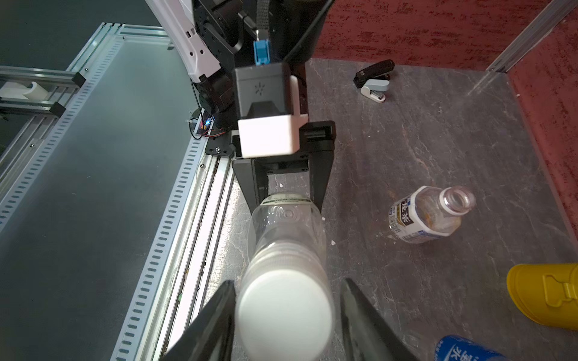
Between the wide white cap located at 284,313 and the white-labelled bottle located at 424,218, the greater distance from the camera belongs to the white-labelled bottle.
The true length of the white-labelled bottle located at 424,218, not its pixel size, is 11 centimeters.
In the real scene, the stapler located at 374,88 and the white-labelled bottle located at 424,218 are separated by 39 centimeters, point to point.
